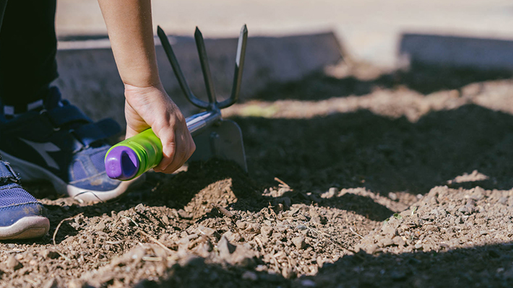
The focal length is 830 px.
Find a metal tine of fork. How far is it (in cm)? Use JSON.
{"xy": [237, 70], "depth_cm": 110.0}
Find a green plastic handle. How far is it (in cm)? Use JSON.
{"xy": [134, 156], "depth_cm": 85.1}
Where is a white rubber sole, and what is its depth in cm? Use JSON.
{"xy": [62, 185], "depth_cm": 108.3}
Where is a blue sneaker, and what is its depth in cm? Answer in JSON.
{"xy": [58, 147], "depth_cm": 109.0}
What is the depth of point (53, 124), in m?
1.10
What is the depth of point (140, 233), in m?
0.93
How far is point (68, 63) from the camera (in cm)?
139.4
